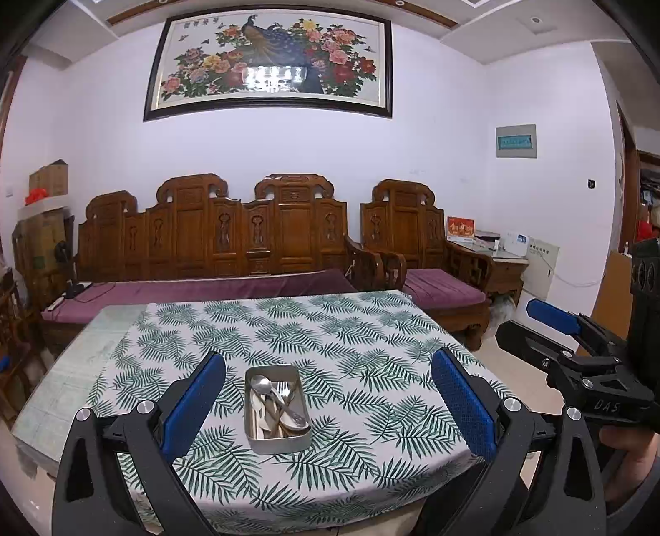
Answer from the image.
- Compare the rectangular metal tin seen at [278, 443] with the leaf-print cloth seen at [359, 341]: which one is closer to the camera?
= rectangular metal tin
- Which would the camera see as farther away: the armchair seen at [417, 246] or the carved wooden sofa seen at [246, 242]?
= armchair
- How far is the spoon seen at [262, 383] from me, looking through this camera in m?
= 0.50
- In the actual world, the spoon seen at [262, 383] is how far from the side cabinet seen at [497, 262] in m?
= 1.68
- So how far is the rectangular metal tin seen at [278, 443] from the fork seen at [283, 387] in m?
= 0.17
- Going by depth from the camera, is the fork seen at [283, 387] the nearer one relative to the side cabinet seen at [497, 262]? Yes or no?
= Yes.
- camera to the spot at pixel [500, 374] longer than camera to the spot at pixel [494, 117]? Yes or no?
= No.
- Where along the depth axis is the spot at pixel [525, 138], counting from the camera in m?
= 1.46
